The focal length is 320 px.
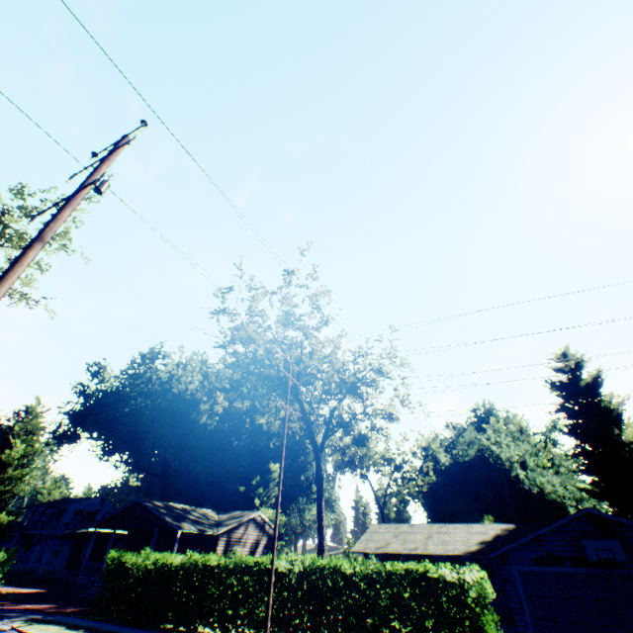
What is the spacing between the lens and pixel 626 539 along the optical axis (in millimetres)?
16781

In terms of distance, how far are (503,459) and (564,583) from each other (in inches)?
1374

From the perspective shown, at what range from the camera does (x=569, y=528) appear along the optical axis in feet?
58.8

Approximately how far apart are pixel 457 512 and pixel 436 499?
9.26 meters

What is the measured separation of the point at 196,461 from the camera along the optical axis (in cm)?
5281

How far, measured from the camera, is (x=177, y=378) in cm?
5756

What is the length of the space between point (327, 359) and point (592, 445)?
28.8 meters

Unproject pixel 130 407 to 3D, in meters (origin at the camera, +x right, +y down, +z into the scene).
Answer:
(-29.71, 14.58, 50.44)

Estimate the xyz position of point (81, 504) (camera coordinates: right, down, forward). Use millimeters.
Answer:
(-38547, 30919, 51938)

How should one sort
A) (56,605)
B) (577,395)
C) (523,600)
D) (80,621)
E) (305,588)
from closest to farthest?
(305,588) < (80,621) < (523,600) < (56,605) < (577,395)

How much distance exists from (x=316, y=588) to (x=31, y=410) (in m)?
46.1

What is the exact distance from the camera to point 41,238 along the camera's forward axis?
610cm

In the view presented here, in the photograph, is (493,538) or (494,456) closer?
(493,538)

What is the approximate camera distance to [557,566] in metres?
17.3

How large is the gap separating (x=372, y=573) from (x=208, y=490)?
161ft

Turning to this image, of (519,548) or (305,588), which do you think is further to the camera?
(519,548)

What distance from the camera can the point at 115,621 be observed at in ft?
54.7

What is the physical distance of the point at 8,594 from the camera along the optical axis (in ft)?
79.0

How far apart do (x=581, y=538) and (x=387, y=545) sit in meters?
13.3

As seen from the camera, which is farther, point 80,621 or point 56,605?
point 56,605

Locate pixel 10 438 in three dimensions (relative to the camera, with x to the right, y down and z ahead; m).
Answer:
(-37.30, 14.88, 38.56)

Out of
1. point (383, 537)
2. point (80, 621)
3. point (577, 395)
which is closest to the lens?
point (80, 621)

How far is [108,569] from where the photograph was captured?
711 inches
